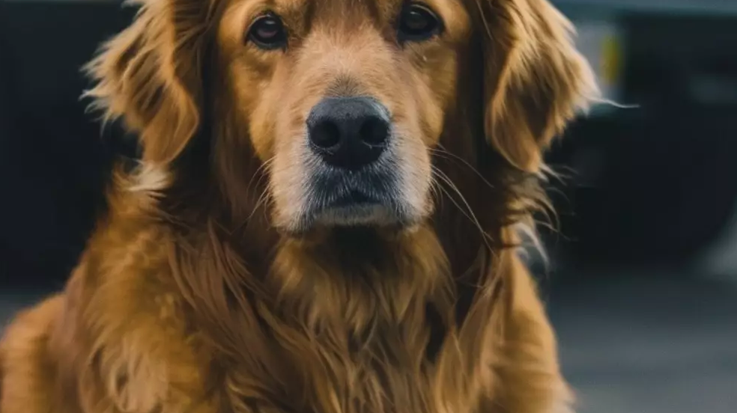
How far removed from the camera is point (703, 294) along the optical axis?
19.3 ft

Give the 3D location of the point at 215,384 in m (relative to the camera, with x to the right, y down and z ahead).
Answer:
(-0.20, 0.24, 2.78)

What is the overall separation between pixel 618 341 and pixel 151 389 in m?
2.64

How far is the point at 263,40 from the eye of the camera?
2898 mm

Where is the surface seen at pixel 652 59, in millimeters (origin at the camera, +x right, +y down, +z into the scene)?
(751, -389, 5477)

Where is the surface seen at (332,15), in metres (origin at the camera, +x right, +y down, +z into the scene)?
(-0.05, -0.26, 2.86)

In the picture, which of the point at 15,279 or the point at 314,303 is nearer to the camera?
the point at 314,303

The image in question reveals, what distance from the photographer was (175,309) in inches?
112

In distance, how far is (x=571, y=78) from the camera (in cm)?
316

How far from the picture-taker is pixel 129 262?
2.91 metres

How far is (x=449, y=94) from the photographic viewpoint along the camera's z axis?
2.97m

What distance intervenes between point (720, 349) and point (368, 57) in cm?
258

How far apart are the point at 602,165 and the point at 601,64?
1.42 m

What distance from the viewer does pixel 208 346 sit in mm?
2818

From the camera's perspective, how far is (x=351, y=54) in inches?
110

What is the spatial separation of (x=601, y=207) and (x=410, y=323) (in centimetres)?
369

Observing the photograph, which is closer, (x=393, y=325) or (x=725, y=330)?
(x=393, y=325)

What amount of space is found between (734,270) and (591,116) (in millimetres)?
1142

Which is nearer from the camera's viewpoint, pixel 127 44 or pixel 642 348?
pixel 127 44

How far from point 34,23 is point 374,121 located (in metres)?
2.55

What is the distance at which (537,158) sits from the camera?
304 cm
